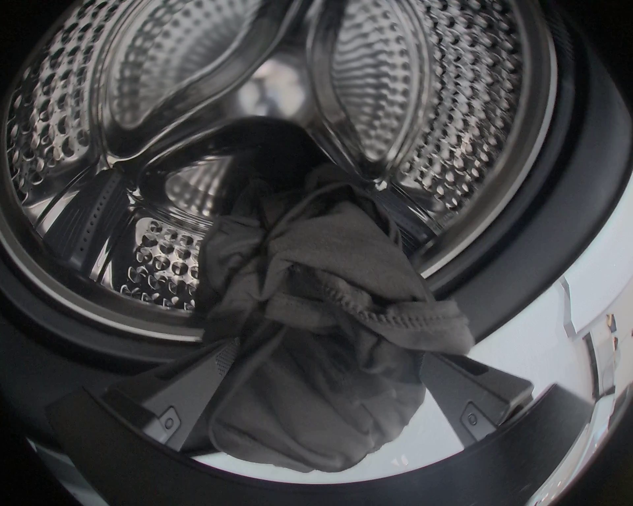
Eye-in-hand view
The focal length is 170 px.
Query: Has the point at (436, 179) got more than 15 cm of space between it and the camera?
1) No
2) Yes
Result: 2
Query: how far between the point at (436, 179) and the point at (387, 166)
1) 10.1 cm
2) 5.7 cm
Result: 1
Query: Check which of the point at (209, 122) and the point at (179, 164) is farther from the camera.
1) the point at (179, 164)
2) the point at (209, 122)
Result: 1
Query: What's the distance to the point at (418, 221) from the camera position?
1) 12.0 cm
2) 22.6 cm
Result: 2
